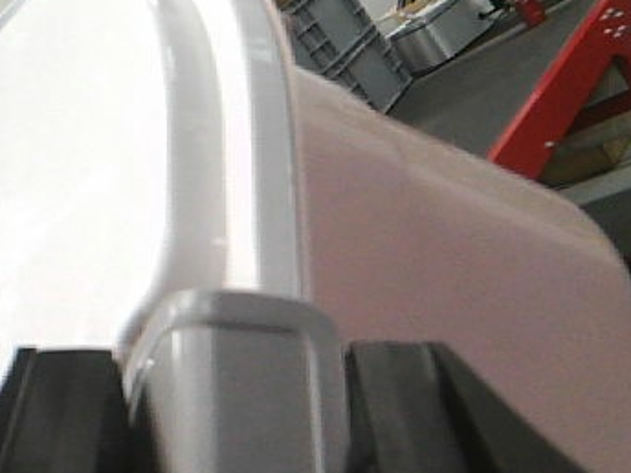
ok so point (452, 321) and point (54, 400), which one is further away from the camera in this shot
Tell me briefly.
Point (452, 321), by depth.
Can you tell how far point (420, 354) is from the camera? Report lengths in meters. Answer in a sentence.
It's roughly 0.108 m from the lens.
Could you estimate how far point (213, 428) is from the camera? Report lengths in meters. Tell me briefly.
Around 0.100 m.
